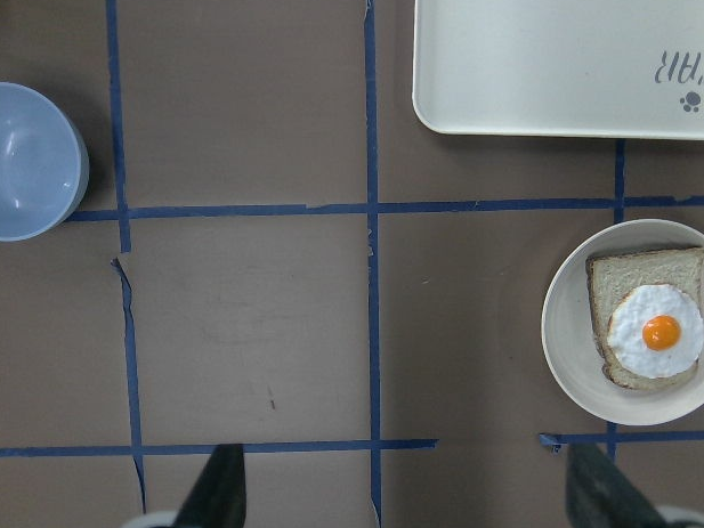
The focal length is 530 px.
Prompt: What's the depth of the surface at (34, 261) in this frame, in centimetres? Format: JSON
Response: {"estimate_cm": 52.1}

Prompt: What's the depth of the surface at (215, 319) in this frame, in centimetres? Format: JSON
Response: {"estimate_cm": 52.5}

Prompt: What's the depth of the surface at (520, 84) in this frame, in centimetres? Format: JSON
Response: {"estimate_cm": 49.9}

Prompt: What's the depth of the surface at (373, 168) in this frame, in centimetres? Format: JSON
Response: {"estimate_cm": 50.9}

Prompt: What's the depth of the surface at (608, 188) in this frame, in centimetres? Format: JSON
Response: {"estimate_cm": 51.1}

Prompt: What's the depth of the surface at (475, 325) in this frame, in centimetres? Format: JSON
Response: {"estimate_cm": 52.5}

